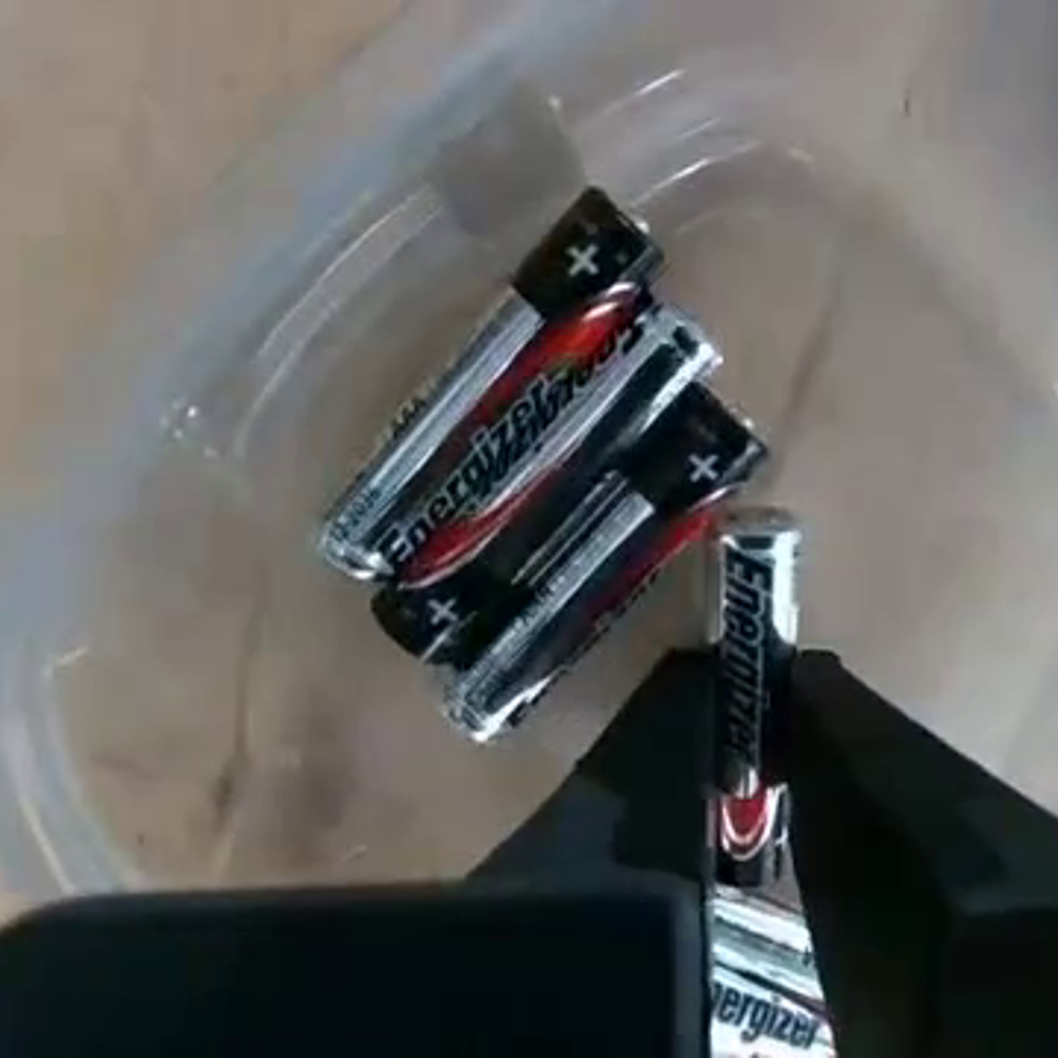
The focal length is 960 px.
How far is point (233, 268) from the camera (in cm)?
9.1
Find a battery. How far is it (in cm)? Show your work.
Pixel: (595, 254)
Edge pixels: (334, 562), (632, 221)
Size in the image = sqrt((632 - 334)^2 + (562 - 221)^2) = 453 px
Real size: about 4.4 cm
Depth = focal length * real size / size in the image = 960 * 4.4 / 453 = 9.3 cm
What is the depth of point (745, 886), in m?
0.10
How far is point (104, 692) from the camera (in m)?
0.10
